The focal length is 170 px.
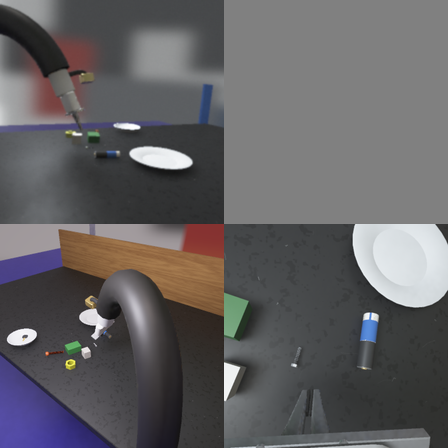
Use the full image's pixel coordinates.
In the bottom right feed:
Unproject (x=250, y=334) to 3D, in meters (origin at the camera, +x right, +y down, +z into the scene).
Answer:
(-0.090, -0.002, 0.176)

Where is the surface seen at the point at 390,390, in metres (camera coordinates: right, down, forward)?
(0.067, 0.066, 0.216)

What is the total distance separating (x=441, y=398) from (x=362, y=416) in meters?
0.116

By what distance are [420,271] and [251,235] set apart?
0.765ft

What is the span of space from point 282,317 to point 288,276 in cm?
5.0

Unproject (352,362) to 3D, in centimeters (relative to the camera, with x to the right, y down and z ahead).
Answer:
(2.0, 3.2, 20.7)

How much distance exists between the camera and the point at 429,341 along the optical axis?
0.813ft

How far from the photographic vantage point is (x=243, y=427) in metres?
0.160

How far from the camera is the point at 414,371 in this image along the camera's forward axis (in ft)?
0.760

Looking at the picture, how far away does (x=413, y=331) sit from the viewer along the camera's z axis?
24.2 centimetres

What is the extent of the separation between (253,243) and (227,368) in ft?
0.479

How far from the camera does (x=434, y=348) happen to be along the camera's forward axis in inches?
9.79

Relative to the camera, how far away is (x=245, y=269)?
186 mm

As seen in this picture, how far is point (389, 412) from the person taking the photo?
210 mm

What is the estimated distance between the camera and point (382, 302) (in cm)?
23.5

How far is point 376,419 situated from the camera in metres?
0.203

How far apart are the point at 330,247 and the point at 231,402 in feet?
0.700
